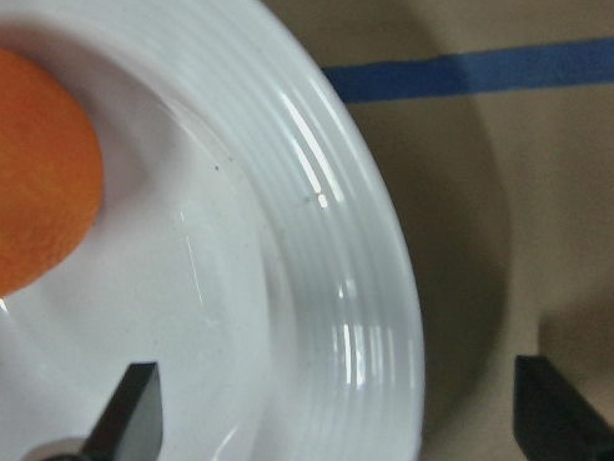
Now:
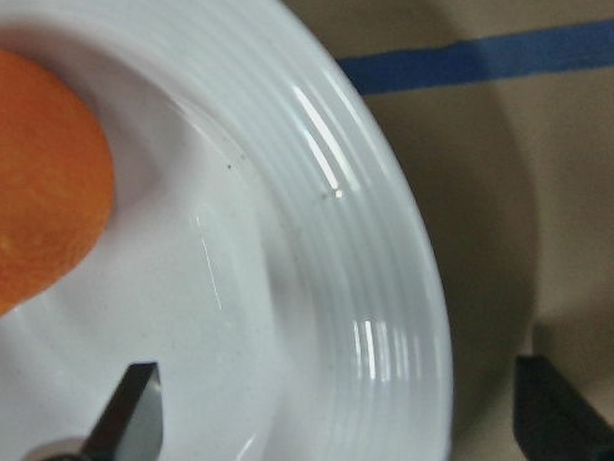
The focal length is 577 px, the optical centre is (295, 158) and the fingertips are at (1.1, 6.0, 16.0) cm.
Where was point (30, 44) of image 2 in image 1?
[26, 42]
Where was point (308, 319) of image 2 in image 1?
[288, 318]
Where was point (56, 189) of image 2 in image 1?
[47, 184]
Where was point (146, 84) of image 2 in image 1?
[138, 85]
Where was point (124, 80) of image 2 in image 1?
[116, 81]
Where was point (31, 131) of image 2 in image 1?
[24, 127]
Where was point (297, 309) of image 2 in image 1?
[278, 308]
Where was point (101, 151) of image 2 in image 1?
[92, 149]
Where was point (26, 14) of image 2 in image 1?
[24, 13]
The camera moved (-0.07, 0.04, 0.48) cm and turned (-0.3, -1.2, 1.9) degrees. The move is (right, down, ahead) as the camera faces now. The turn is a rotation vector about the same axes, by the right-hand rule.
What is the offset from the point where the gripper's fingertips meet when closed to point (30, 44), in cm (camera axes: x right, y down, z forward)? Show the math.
Match in image 1: (26, 42)
Lens distortion: small
Without the rotation = (26, 42) rotated by (0.3, 1.2, -1.9) degrees = (37, 49)
Parallax in x = 37 - 30 = 7 px, too small to triangulate
Depth ~ 15.8 cm
Right of the camera = (x - centre x) * depth / focal length = (30 - 295) * 15.8 / 577 = -7.3 cm
Down from the camera = (y - centre y) * depth / focal length = (44 - 158) * 15.8 / 577 = -3.1 cm
From the fingertips = (right, down, depth) - fingertips = (-7.3, -3.1, 15.8) - (1.1, 6.0, 16.0) = (-8.4, -9.1, -0.2) cm
Between the fingers? no
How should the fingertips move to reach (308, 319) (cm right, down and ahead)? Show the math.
Match in image 1: (288, 318)
Lens distortion: small
Without the rotation = (288, 318) rotated by (0.3, 1.2, -1.9) degrees = (305, 315)
Parallax in y = 315 - 319 = -4 px, too small to triangulate
Depth ~ 14.7 cm
Right of the camera = (x - centre x) * depth / focal length = (308 - 295) * 14.7 / 577 = 0.3 cm
Down from the camera = (y - centre y) * depth / focal length = (319 - 158) * 14.7 / 577 = 4.1 cm
From the fingertips = (right, down, depth) - fingertips = (0.3, 4.1, 14.7) - (1.1, 6.0, 16.0) = (-0.8, -1.9, -1.3) cm
Between the fingers? no
